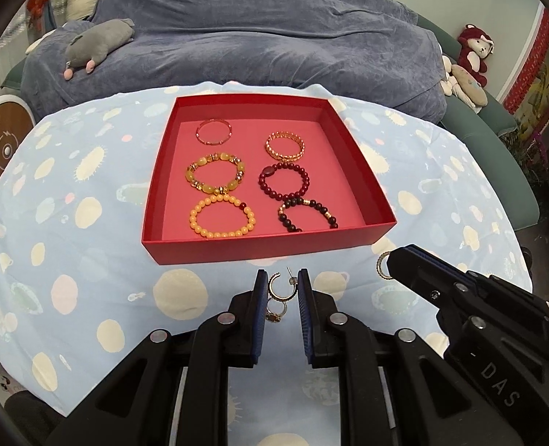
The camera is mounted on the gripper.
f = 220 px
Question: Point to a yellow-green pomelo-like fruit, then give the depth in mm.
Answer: I can't see the yellow-green pomelo-like fruit here.

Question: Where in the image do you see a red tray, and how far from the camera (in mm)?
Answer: <267, 248>, 199 mm

